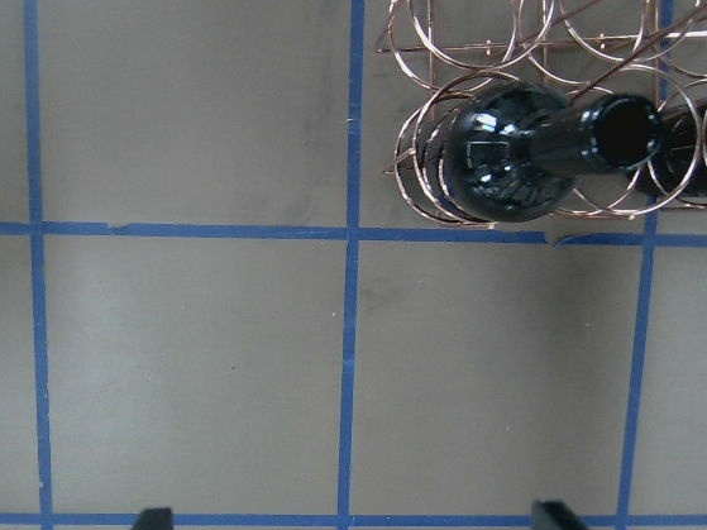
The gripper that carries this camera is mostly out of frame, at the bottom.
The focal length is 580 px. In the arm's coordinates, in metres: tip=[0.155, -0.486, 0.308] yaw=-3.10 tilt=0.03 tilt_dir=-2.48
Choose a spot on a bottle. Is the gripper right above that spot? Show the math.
Bottle: pixel (514, 148)
Spot straight below the gripper: (312, 344)
Gap right in the image ≈ 0.091 m
Gap up in the image ≈ 0.119 m
Image right, in the arm's axes = (cos(yaw), sin(yaw)) = (cos(-3.10), sin(-3.10)) = (-0.999, -0.042)
Image up, in the arm's axes = (-sin(yaw), cos(yaw)) = (0.042, -0.999)
Move = gap right × image right + gap up × image up = 0.091 × (-0.999, -0.042) + 0.119 × (0.042, -0.999) = (-0.086, -0.123) m
Target = tip + move = (0.155, -0.486) + (-0.086, -0.123) = (0.069, -0.609) m
Length of the move = √((-0.086)² + (-0.123)²) = 0.150 m
Lined up (within 0.02 m)? 0.150 ≥ 0.02, so no
